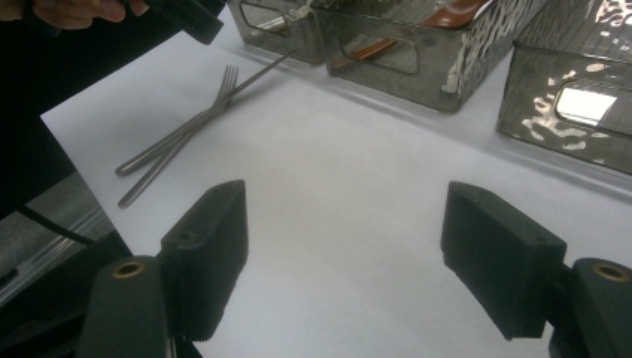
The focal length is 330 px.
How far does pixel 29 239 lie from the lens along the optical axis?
1257 millimetres

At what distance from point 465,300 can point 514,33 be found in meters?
0.256

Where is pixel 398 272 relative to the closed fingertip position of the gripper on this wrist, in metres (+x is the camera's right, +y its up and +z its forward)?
(0.045, -0.053, 0.095)

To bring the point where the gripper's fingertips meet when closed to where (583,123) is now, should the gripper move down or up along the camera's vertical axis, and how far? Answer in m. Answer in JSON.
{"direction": "up", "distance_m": 0.042}

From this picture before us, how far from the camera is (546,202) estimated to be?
0.699 ft

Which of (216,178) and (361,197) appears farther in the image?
(216,178)

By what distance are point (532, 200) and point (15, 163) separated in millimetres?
1450

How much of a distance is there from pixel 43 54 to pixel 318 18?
1012 millimetres

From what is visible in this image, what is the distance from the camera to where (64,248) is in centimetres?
119.2

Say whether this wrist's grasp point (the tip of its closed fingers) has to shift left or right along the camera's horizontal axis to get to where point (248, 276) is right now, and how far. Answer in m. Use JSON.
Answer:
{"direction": "left", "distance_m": 0.057}

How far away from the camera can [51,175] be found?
118.1 cm

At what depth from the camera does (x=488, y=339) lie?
17.4cm

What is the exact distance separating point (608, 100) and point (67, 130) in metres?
0.543

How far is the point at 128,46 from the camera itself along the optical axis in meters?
1.014

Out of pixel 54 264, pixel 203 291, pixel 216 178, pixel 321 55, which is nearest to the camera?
pixel 203 291

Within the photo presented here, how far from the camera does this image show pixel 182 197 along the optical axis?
0.967ft

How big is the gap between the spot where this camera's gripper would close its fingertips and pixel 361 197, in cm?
14.0

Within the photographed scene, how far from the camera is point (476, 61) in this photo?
0.259 meters

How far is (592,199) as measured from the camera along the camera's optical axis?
8.16 inches

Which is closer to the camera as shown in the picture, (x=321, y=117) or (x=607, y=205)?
(x=607, y=205)

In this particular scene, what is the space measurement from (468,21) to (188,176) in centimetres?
32.5

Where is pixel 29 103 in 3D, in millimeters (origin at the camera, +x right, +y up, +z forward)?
(-882, 233, 990)

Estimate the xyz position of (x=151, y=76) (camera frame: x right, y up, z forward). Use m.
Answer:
(-0.234, 0.146, 0.458)

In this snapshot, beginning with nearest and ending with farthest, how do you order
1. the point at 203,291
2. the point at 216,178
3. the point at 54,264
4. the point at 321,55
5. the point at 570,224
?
the point at 203,291 → the point at 570,224 → the point at 216,178 → the point at 321,55 → the point at 54,264

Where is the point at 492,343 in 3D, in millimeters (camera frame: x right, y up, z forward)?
(95, -88, 172)

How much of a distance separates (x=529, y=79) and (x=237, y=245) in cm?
21.6
